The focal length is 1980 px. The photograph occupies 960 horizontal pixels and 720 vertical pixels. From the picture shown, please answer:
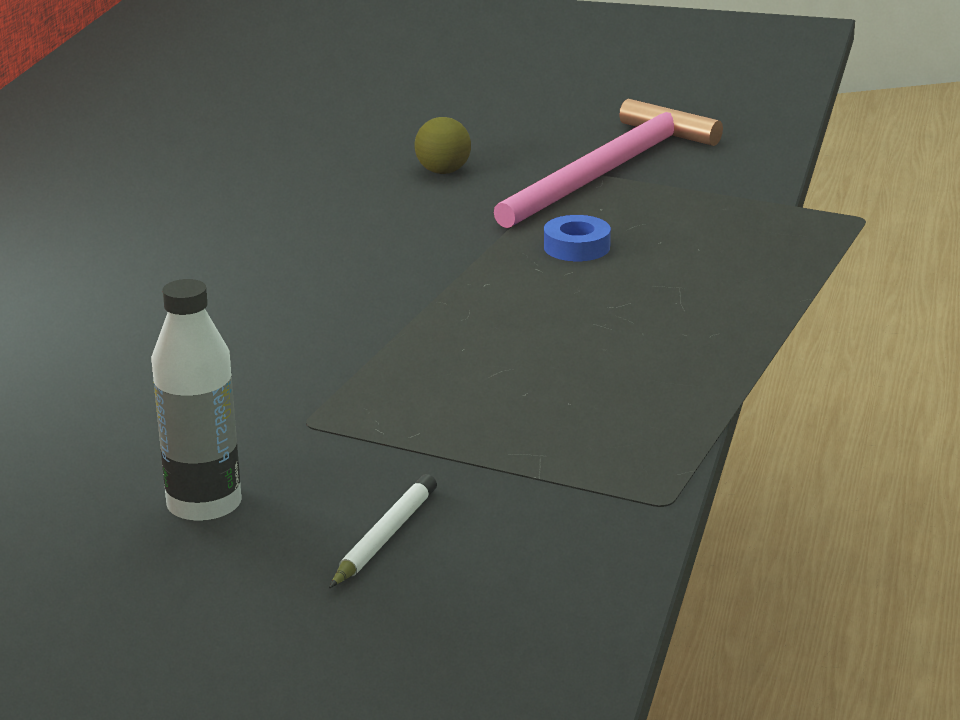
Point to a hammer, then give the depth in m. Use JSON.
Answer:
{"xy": [610, 156], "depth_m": 1.967}

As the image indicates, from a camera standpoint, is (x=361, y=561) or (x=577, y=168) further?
(x=577, y=168)

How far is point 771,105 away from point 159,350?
0.98 m

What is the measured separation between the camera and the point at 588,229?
6.006 feet

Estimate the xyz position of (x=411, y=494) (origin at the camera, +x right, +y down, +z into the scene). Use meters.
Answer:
(-0.049, 0.097, 1.427)

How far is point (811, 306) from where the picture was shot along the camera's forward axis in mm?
3370

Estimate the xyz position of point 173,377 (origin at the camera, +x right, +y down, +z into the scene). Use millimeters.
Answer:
(-212, 12, 1372)

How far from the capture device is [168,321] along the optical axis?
1372 millimetres

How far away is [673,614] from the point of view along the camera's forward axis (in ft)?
4.38

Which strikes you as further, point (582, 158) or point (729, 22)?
point (729, 22)

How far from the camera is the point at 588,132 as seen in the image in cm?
208.3

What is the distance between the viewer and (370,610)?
132.4 centimetres

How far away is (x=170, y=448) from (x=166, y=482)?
0.113 feet

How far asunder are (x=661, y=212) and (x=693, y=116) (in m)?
0.19

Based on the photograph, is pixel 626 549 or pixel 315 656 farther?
pixel 626 549

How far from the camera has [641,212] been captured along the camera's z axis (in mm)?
1894

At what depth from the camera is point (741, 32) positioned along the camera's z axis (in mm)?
2362

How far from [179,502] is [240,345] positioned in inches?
10.58
